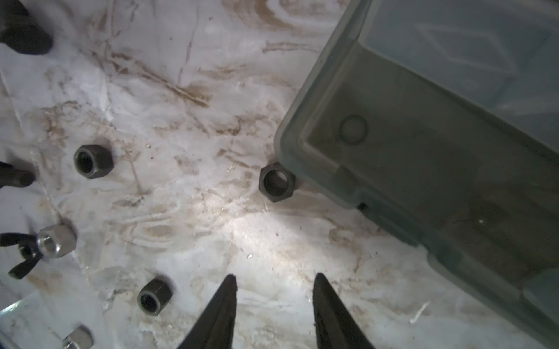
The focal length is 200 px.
### If you slide a card upward over the picture from the bottom, which of the dark nut near (156, 293) or the black nut near (92, 156) disappears sooner? Return JSON.
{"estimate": "the dark nut"}

### Moving the black nut near (92, 156) which way, right or left, would make it less off-centre in the picture? Return JSON.
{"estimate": "right"}

### Once the photo is flipped top to bottom, which side of the frame holds the black nut near (92, 156), left or right? Return JSON.
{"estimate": "left"}

